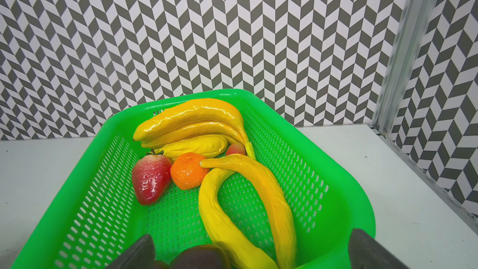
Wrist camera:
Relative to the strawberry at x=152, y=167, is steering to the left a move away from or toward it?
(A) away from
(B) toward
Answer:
B
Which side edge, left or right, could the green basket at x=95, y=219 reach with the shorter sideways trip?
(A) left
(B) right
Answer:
A
